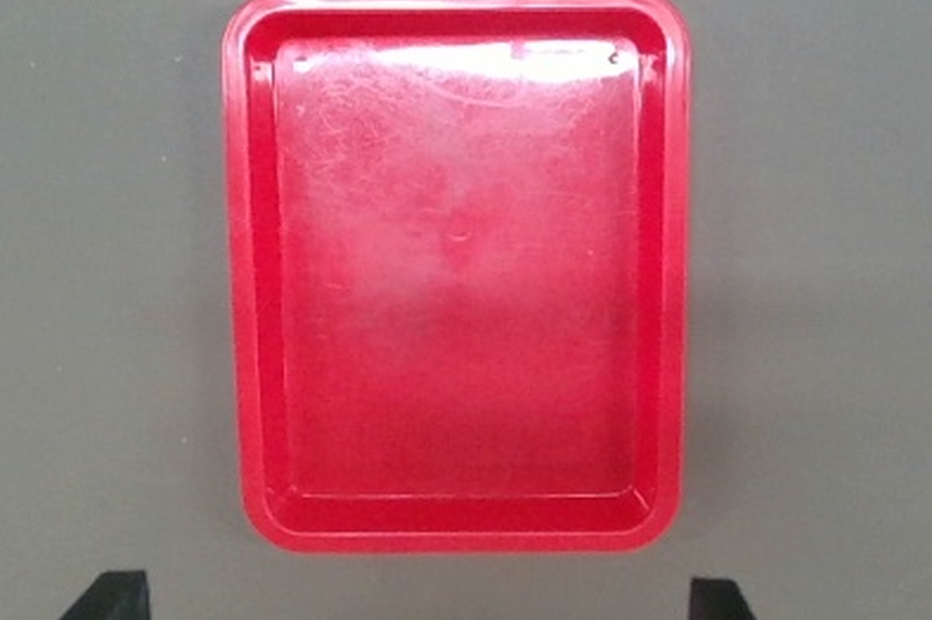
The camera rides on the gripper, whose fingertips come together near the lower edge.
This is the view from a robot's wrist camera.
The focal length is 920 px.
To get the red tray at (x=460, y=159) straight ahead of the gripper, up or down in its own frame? up
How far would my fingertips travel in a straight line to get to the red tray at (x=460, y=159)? 405mm
